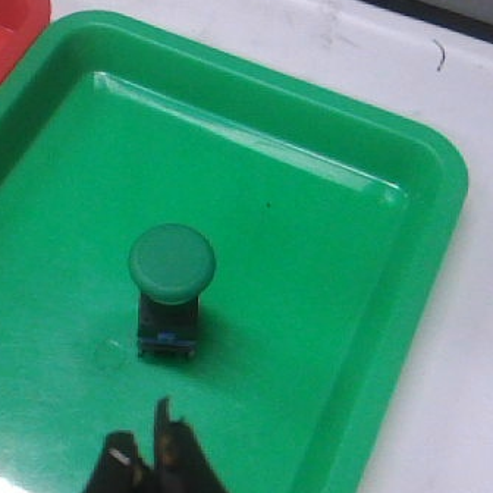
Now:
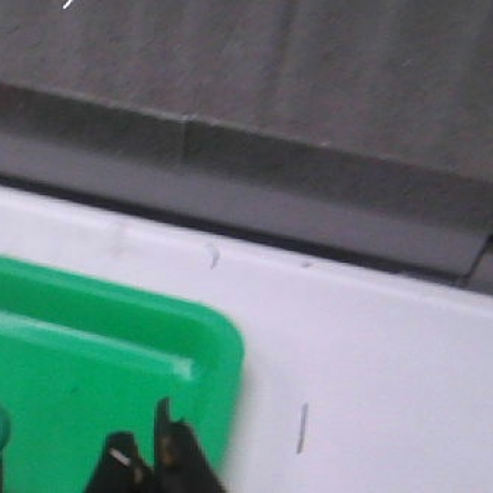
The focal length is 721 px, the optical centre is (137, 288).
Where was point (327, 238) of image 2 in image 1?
out of view
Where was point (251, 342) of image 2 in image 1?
[473, 170]
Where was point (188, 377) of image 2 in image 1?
[393, 202]
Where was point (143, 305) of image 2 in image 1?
[357, 118]
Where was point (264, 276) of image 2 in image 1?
out of view
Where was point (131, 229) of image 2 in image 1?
[345, 13]
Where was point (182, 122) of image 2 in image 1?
out of view
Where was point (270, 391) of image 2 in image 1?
[483, 226]
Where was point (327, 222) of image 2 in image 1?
out of view
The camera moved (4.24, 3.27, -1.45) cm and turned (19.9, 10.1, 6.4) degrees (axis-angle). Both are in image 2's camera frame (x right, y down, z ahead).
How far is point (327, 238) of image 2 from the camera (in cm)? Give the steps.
Match in image 1: out of view, so can't triangulate
Depth ≈ 55.3 cm
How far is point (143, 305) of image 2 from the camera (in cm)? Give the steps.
Match in image 1: (357, 118)
Lens distortion: small
With the camera's turn undone = (357, 118) rotated by (-19.9, -10.1, -6.4) degrees = (214, 358)
Disparity in x = 214 − 143 = 71 px
Pixels from centre = 214 − 137 = 77 px
Depth = (focal length × move right − pixels from centre × move ahead) / disparity = (721 × 4.24 − 77 × (-1.45)) / 71 = (3057.04 − (-111.65)) / 71 = 3168.69 / 71 = 44.6 cm
